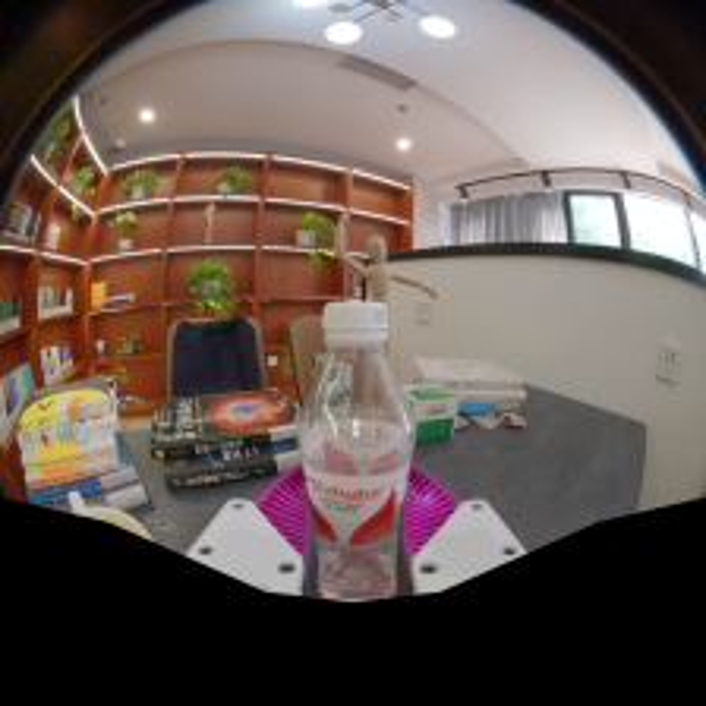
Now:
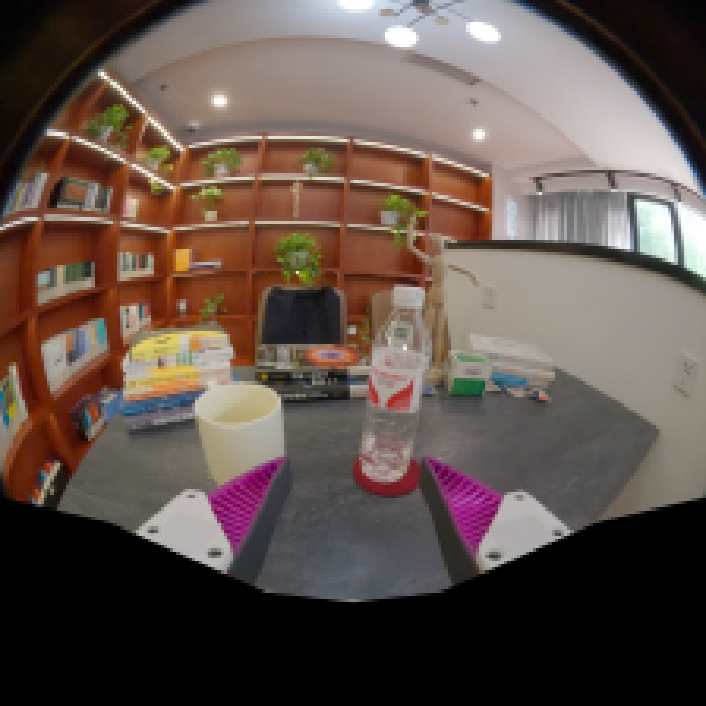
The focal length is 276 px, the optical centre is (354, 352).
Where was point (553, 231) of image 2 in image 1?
[477, 237]
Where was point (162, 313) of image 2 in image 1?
[81, 355]
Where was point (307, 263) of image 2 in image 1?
[221, 291]
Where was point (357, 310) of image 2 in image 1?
[275, 339]
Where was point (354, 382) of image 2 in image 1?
[281, 451]
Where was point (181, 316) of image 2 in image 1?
[99, 358]
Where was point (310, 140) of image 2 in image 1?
[227, 157]
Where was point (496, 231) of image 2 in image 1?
[419, 243]
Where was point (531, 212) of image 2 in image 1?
[453, 221]
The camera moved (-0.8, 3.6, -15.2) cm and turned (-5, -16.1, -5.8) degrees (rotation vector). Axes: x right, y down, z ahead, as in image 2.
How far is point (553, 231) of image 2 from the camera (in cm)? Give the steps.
Same point in image 1: (477, 237)
Lens distortion: too large to triangulate
Depth ≈ 219.6 cm
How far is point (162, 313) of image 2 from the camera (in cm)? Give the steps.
Same point in image 1: (81, 355)
Lens distortion: too large to triangulate
Depth ≈ 218.5 cm
